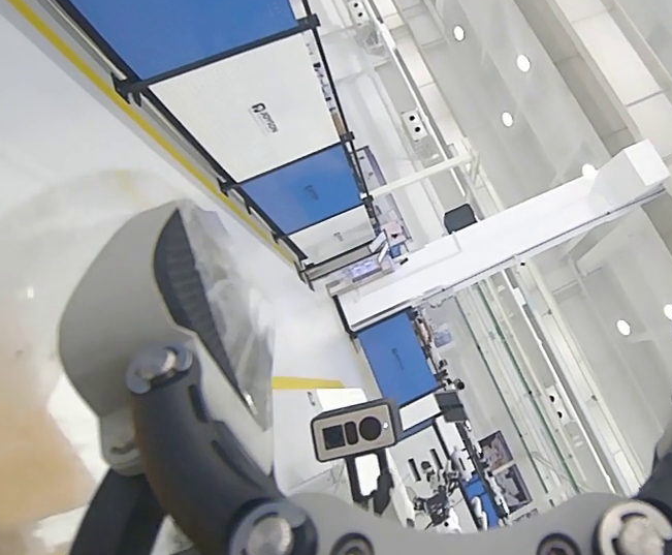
(1) Nearer to camera: the point at column 159, row 8, or the point at column 133, row 110? Reply in plain English.
Solution: The point at column 159, row 8 is closest.
(2) If I drew a straight line from the point at column 140, row 20 to the point at column 628, row 65, how long would it be? Report lengths in m. Reply in plain English.
Solution: 7.64m or so.
(3) Estimate the distance between the camera and the point at column 260, row 152. Report lengths in m. Reply in plain English.
Solution: About 4.02m.
(4) How far away from the viewer does the point at column 628, row 65 sit? Report lengths in m. Reply in plain English.
Solution: About 7.05m.
(5) Tell me: the point at column 243, row 151 or the point at column 140, row 20, which is nearer the camera? Reply in plain English.
Solution: the point at column 140, row 20
(6) Tell me how far into the scene the point at column 86, row 11 sits, measured from the camera. Report lengths in m. Reply in plain English.
Solution: Somewhere near 2.45m.
(7) Report the point-to-point distance between the point at column 243, row 151 and the point at column 159, row 8. Report lengths in m. Reply in plain English.
Solution: Just about 1.45m.
